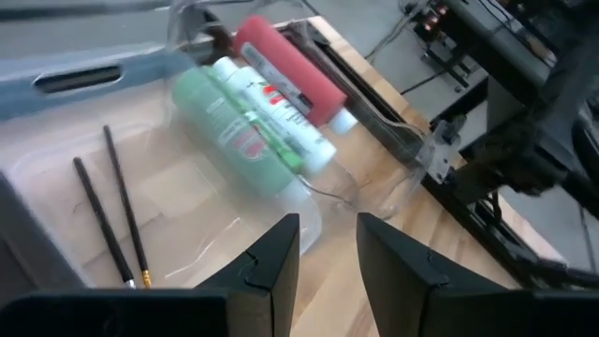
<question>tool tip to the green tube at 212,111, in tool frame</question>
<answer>left by 0.092 metres, up by 0.012 metres, forward by 0.181 metres</answer>
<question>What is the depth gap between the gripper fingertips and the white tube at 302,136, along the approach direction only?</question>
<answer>roughly 0.208 metres</answer>
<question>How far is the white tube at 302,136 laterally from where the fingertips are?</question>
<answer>left by 0.010 metres</answer>
